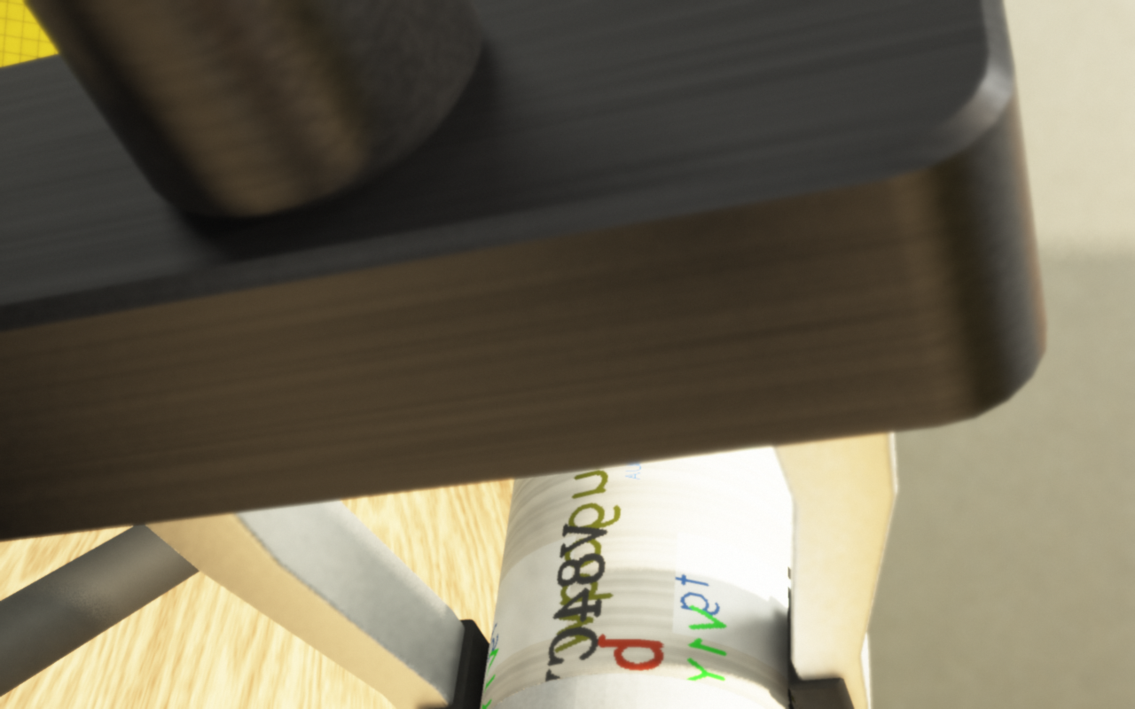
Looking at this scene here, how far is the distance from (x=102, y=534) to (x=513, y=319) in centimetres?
59.6

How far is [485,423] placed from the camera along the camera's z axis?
0.568ft

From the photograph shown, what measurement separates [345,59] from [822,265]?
0.172 feet

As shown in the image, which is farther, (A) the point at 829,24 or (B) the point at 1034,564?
(B) the point at 1034,564

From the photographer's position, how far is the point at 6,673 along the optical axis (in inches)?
14.97

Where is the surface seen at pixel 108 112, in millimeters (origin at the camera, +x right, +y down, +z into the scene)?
(-49, -26, 157)

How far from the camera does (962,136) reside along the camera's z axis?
139mm

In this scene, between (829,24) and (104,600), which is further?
(104,600)

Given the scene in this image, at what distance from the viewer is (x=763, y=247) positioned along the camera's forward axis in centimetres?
14.8

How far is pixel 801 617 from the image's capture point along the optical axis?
0.762 feet

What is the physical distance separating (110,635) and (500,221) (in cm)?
50.8

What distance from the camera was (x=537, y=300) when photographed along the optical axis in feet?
0.514

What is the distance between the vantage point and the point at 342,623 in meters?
0.246

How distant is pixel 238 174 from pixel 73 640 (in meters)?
0.281

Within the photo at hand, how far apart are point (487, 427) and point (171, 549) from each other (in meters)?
0.283

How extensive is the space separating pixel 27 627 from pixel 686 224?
298 mm

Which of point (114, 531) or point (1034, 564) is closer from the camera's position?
point (114, 531)

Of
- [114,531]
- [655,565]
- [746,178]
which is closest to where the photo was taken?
[746,178]

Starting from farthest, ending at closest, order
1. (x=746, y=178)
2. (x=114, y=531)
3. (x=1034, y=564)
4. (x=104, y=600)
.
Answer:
(x=1034, y=564), (x=114, y=531), (x=104, y=600), (x=746, y=178)

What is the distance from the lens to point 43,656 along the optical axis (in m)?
0.391

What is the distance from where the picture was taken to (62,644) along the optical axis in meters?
0.397

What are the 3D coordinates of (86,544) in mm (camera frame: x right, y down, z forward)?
(-226, 89, 693)

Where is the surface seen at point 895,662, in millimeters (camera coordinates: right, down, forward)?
(543, 511, 2451)
